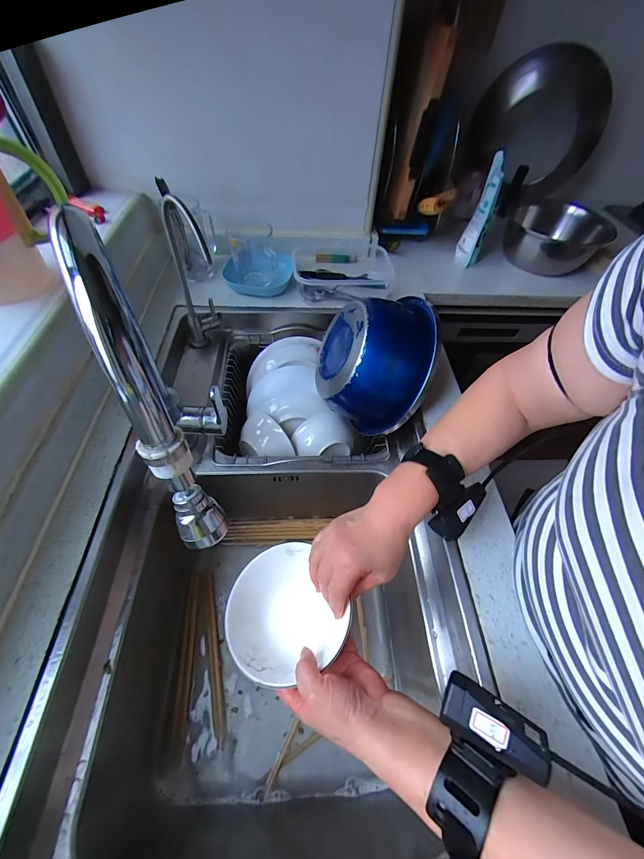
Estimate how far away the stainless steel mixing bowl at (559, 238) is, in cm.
76.8
